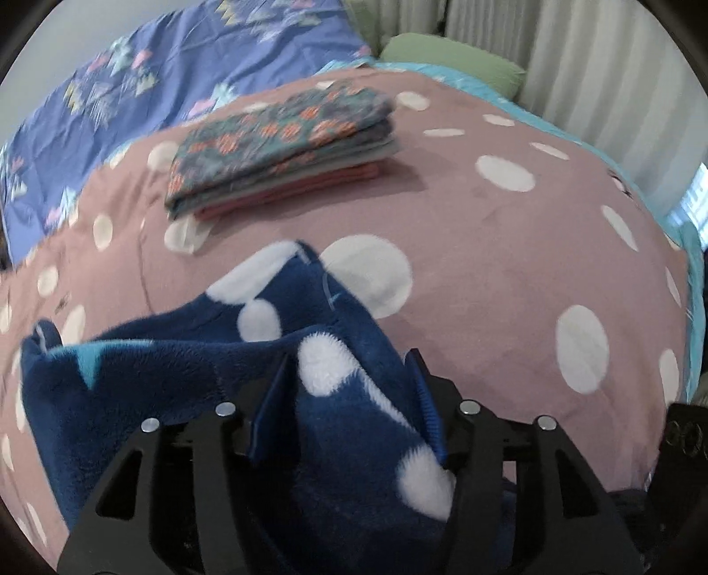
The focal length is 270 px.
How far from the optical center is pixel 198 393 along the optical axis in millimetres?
111

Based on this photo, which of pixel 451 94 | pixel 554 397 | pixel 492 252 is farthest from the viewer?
pixel 451 94

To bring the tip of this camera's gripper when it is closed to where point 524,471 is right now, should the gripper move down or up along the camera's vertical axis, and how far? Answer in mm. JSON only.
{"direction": "down", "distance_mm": 20}

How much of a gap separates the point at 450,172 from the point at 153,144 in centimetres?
54.7

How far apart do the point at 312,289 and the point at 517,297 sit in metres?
0.15

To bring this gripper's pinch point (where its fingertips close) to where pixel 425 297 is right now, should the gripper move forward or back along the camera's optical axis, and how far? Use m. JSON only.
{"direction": "forward", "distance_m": 0.052}

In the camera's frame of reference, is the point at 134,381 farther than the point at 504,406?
No

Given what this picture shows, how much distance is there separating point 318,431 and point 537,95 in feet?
3.76

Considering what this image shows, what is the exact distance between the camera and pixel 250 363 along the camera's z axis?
0.12 m

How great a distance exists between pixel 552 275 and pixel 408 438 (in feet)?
0.61

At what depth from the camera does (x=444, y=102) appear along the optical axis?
0.48 metres

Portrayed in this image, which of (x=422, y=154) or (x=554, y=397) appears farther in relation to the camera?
(x=422, y=154)

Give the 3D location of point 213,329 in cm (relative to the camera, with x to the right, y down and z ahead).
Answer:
(-8.2, 2.5, 14.7)

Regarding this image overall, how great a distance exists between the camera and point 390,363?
121mm

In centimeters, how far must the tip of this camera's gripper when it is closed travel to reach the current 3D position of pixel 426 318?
6.9

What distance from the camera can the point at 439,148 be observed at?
0.28 m

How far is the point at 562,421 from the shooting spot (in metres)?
0.13

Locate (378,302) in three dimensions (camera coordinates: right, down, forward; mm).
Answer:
(19, 9, 182)

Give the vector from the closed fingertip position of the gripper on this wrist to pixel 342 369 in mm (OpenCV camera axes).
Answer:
(-3, -3, -27)

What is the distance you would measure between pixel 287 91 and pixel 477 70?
578mm

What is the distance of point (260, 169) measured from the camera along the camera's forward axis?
0.676ft

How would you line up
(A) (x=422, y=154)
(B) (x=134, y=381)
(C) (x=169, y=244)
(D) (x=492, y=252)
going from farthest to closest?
(A) (x=422, y=154)
(C) (x=169, y=244)
(D) (x=492, y=252)
(B) (x=134, y=381)

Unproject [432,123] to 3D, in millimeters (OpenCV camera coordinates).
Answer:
(157, -313, 432)

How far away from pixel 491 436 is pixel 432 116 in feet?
1.86

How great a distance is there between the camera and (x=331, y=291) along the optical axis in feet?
0.48

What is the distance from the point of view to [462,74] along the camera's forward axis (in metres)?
0.56

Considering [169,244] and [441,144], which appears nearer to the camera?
[169,244]
